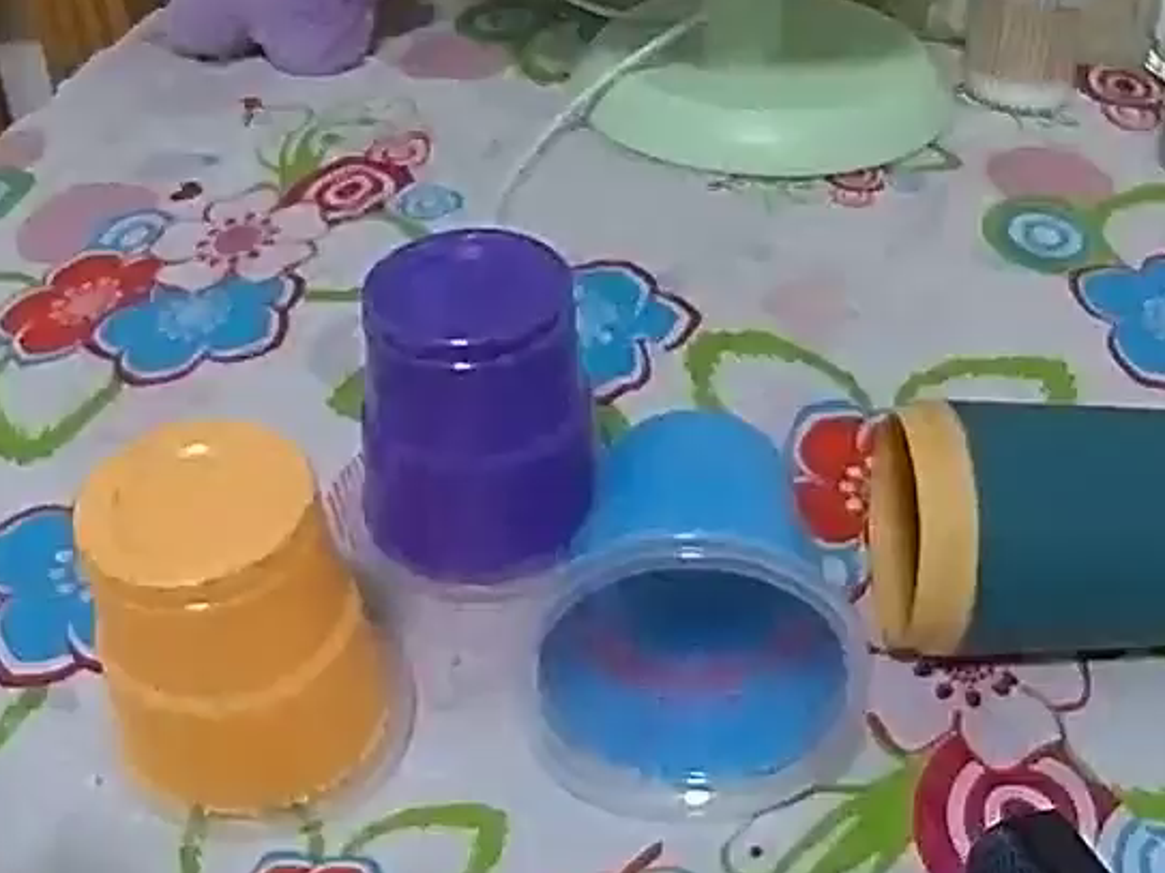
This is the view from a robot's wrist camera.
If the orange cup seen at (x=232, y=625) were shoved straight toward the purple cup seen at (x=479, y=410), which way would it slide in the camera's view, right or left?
Right
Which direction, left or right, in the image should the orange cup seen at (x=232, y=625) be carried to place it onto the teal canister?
Right
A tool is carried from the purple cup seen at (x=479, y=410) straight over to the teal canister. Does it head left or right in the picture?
Right
